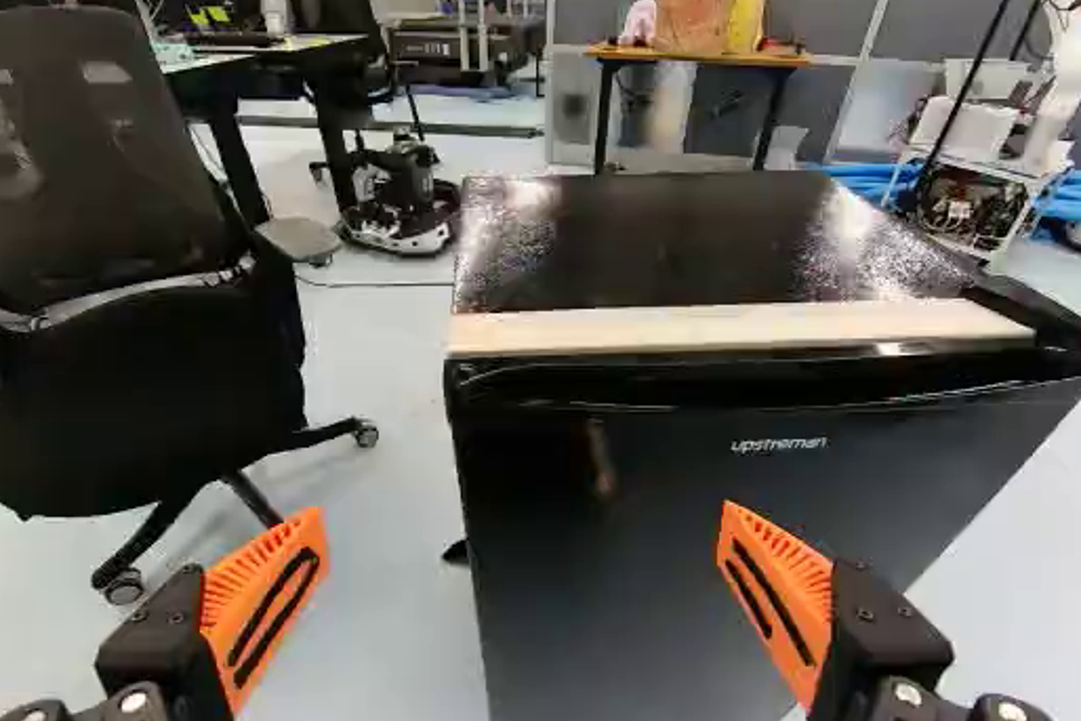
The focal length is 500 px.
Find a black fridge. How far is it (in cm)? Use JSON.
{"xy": [629, 602], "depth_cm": 49.2}
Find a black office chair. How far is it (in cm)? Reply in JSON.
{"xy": [144, 389], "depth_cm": 80.4}
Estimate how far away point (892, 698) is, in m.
0.104
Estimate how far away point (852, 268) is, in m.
0.418
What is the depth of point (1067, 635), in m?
0.972
